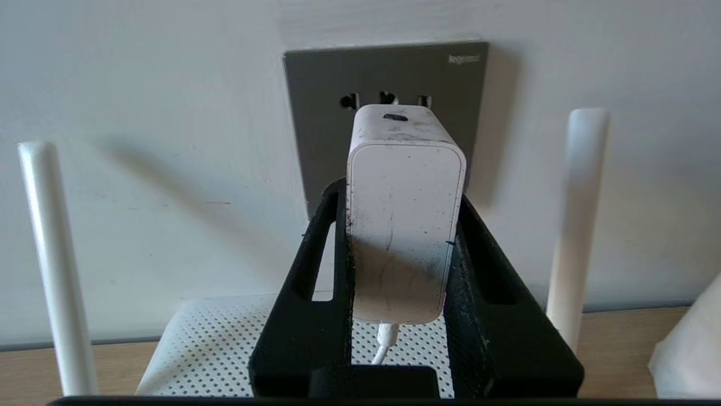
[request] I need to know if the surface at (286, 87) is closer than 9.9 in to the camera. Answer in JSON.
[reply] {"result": true}
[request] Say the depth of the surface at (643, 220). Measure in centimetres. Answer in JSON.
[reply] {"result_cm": 23.0}
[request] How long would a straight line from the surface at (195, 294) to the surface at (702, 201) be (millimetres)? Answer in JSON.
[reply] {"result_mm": 328}
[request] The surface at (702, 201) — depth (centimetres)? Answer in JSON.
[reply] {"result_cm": 22.6}
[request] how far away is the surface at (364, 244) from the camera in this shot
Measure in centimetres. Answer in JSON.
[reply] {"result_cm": 9.9}
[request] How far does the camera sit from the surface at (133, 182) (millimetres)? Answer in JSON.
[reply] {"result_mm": 192}
